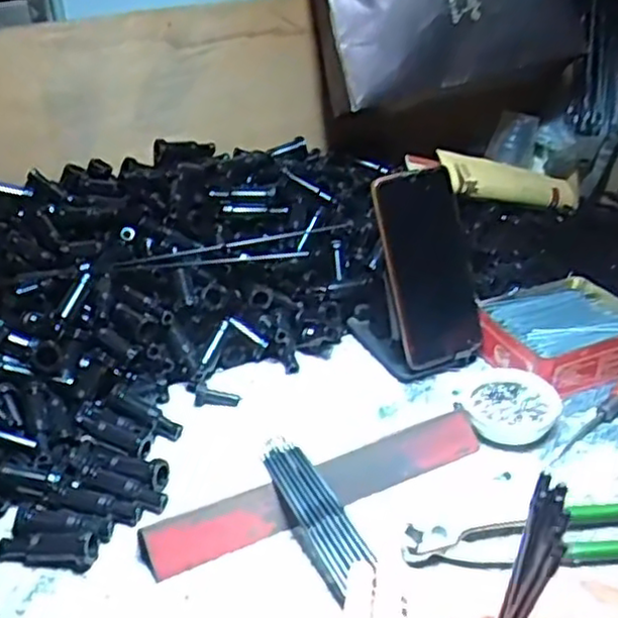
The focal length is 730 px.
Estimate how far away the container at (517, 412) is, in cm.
58.9
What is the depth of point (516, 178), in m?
0.83
